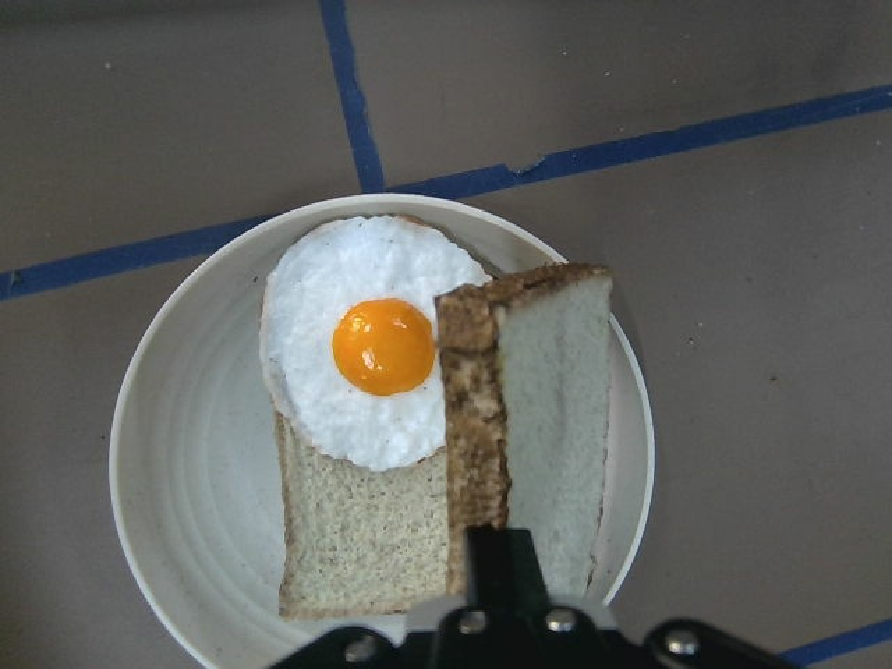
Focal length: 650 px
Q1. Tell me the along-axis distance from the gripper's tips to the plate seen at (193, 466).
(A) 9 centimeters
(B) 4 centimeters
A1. A

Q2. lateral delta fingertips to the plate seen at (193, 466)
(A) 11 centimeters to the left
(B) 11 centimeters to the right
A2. A

